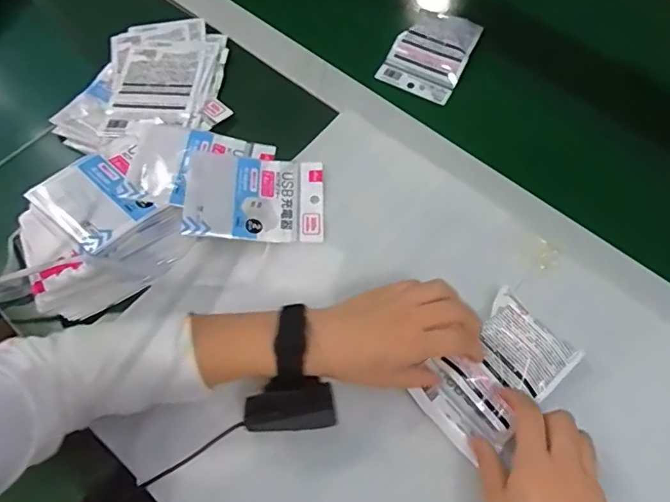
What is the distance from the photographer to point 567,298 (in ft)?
1.56

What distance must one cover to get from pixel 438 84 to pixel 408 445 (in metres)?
0.42

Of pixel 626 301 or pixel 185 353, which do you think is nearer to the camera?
pixel 185 353

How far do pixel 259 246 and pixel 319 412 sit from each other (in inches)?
7.24

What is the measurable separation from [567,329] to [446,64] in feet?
1.17

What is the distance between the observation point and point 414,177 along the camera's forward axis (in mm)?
540

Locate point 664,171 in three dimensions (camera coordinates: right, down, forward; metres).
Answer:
(0.495, -0.119, 0.733)

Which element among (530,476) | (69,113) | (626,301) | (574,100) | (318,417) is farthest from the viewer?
(574,100)

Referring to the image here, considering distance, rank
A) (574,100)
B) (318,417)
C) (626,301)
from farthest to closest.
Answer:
(574,100) > (626,301) > (318,417)

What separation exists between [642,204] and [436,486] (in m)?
0.58

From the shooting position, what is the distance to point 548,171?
0.81 meters

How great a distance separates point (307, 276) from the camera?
1.667ft

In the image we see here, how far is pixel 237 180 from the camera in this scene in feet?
1.76

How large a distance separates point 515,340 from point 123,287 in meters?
0.38

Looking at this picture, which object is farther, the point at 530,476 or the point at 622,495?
the point at 622,495

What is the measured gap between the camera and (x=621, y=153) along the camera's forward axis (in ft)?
2.48

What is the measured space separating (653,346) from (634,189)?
0.40 m

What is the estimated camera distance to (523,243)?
503 millimetres

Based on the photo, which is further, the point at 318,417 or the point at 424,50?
the point at 424,50

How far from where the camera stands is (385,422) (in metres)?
0.44

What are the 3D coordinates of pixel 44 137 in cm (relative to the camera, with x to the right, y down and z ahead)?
(-33.6, -13.2, 61.2)

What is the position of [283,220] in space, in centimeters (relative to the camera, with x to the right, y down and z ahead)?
(-5.3, -3.2, 53.2)

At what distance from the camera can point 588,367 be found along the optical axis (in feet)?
1.47
